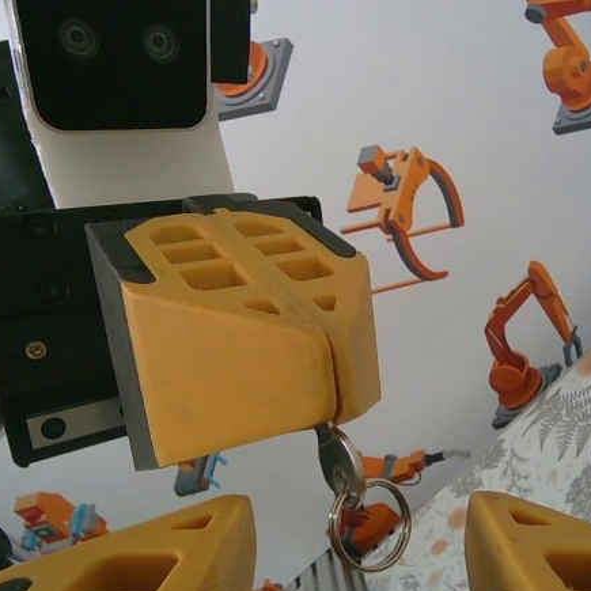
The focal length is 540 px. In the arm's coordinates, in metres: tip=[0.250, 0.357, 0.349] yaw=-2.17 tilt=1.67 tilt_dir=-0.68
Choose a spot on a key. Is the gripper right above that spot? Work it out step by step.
Key: at (338, 455)
Spot straight below the gripper: (360, 520)
Offset right in the picture ≈ 0.002 m
Offset up in the picture ≈ 0.005 m
Picture right, in the arm's axes = (cos(yaw), sin(yaw)) = (cos(-2.17), sin(-2.17)) = (-0.564, -0.826)
Picture up, in the arm's axes = (-sin(yaw), cos(yaw)) = (0.826, -0.564)
Move = offset right · picture right + offset up · picture up = 0.002 · (-0.564, -0.826) + 0.005 · (0.826, -0.564) = (0.003, -0.004) m
Goal = tip + move = (0.250, 0.357) + (0.003, -0.004) = (0.253, 0.353) m
Length of the move = √(0.003² + (-0.004)²) = 0.005 m
Lined up (within 0.02 m)? 0.005 < 0.02, so yes
